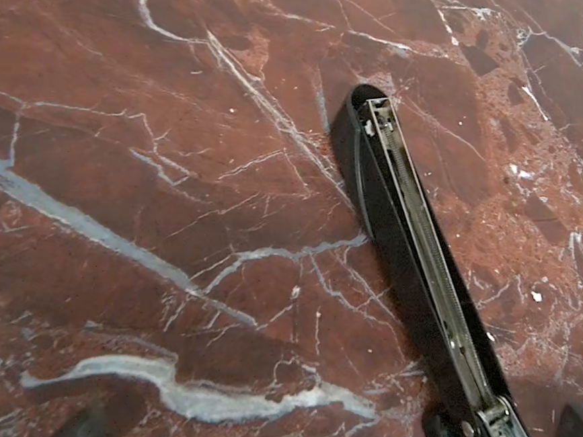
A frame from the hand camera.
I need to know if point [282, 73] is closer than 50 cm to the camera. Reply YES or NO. YES
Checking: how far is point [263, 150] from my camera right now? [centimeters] 21.2 cm
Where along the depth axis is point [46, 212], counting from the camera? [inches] 6.9 in
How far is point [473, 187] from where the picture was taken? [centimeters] 25.0 cm
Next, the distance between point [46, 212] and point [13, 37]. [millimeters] 73 mm
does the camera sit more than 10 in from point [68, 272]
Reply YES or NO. NO
